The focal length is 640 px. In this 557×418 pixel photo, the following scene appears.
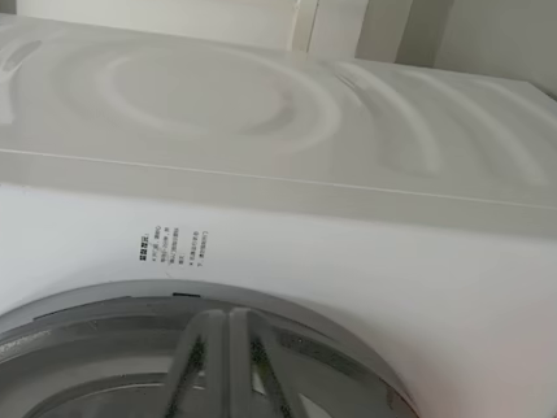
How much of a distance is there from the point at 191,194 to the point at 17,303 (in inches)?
6.01

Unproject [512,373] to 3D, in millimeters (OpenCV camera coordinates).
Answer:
(187, 134, 524)

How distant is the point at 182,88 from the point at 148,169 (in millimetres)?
187

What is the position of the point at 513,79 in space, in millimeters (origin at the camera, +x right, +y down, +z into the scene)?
(347, -190, 1024)

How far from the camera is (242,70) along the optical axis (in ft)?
2.386

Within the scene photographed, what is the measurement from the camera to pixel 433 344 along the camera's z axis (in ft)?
1.655

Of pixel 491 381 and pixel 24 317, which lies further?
pixel 491 381

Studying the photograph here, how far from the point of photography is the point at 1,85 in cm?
58.1

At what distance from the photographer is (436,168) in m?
0.579

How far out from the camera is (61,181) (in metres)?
0.446

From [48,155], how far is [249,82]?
0.902 feet

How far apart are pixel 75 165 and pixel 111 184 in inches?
1.49

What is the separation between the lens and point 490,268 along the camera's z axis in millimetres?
490

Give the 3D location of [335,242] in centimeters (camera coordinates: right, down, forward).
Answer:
(3.9, 2.5, 46.8)

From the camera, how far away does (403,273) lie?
1.578ft

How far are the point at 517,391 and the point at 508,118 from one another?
32.9 centimetres

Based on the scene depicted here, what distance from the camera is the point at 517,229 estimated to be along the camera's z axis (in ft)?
1.644

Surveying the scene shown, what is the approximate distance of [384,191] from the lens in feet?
1.699

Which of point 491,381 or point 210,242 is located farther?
point 491,381

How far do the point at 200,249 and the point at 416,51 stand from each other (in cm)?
93.1

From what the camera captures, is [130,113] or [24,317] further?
[130,113]
